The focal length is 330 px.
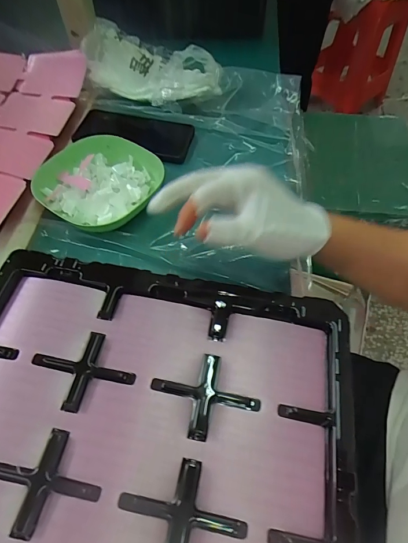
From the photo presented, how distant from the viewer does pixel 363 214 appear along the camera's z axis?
93.8 centimetres

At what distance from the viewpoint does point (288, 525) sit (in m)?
0.227

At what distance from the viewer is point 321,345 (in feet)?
0.979

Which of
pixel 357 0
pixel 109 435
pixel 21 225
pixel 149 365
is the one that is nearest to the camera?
pixel 109 435

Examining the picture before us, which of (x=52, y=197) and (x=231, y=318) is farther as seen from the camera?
(x=52, y=197)

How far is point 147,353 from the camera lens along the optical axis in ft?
0.953

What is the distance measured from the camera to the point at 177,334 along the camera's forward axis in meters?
0.300

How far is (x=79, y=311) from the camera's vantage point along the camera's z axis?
0.309 m

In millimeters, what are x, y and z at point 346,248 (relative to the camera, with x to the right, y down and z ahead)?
(138, -22, 326)

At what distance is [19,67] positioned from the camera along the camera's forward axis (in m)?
0.529

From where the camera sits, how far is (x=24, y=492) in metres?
0.239

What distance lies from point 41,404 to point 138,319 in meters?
0.102

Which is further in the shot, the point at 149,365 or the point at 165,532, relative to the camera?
the point at 149,365

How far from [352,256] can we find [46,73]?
0.512 m

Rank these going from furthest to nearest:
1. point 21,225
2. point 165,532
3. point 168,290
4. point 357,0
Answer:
1. point 357,0
2. point 21,225
3. point 168,290
4. point 165,532

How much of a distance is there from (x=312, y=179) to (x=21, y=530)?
40.20 inches

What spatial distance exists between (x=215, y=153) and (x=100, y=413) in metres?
0.376

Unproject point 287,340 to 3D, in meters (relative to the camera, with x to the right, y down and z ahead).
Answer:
(0.074, 0.062, 0.299)

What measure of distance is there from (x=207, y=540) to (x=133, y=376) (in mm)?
124

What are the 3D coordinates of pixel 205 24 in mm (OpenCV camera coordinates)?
(4, -574, 778)

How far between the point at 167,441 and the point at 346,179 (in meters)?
0.997

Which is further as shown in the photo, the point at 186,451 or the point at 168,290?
the point at 168,290

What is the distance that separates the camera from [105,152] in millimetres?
467
